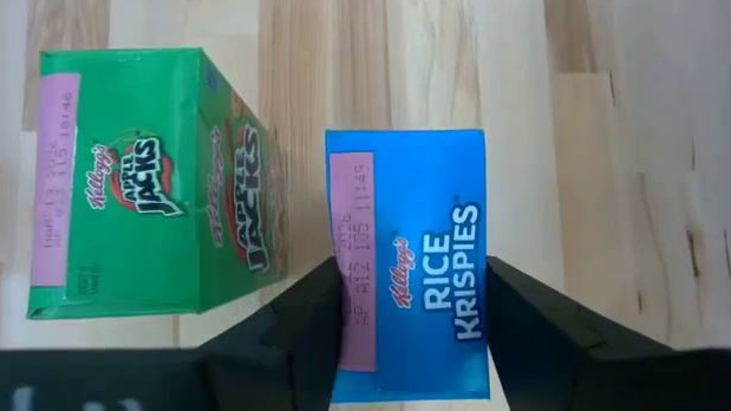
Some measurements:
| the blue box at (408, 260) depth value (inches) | 4 |
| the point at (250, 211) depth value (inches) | 6 |
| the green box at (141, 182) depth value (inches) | 4 |
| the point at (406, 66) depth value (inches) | 9 |
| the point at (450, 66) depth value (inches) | 9 |
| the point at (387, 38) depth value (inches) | 9 |
